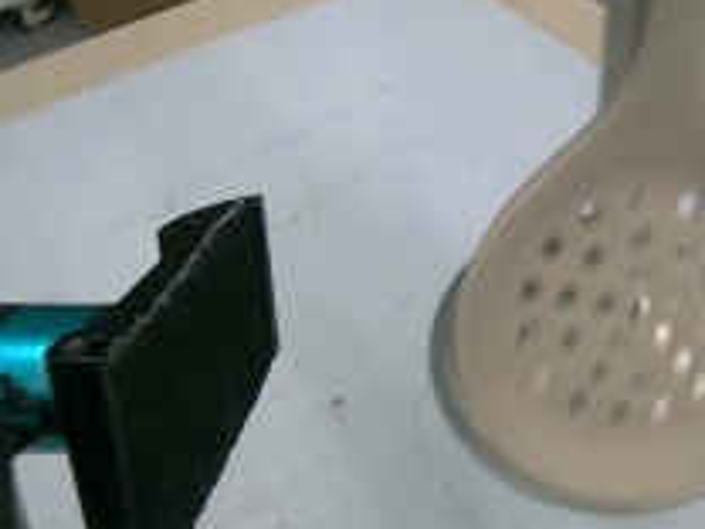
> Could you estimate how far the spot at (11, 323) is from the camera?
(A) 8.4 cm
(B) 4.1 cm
A
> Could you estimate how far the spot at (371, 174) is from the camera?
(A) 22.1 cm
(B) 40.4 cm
B
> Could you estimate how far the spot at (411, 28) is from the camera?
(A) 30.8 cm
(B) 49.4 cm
B
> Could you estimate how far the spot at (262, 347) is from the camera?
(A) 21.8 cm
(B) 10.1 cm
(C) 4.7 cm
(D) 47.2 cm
B
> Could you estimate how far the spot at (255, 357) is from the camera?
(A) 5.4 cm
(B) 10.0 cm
B
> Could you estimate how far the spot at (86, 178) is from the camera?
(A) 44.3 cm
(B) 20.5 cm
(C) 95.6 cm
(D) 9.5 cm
A
